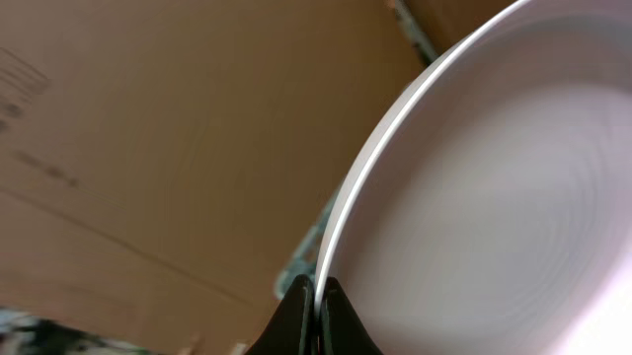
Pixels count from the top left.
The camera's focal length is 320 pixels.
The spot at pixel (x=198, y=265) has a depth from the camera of 575 mm.
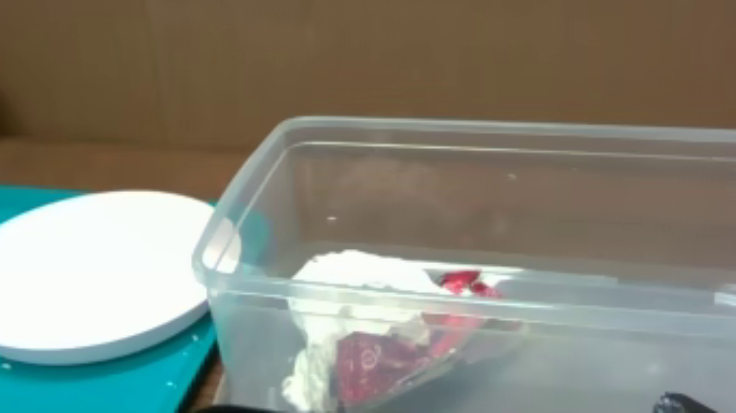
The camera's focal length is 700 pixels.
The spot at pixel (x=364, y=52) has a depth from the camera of 601 mm.
